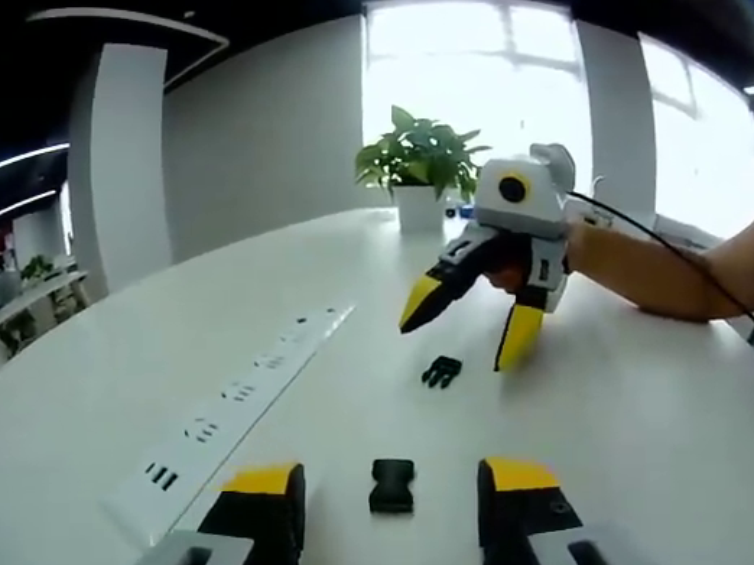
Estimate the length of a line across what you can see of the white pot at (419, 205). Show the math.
True size ≈ 12.7 cm
Edges: (399, 210), (444, 210)
Size in the image = 444 − 399 = 45 px
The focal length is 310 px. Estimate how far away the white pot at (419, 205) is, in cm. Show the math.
Distance from the camera = focal length × true size ÷ size in the image = 310 × 12.7 ÷ 45 = 87.5 cm
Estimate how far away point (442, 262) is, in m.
0.239
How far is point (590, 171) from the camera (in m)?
1.676
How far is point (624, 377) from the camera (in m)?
0.187
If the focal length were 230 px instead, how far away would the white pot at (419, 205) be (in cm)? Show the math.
Distance from the camera = focal length × true size ÷ size in the image = 230 × 12.7 ÷ 45 = 64.9 cm
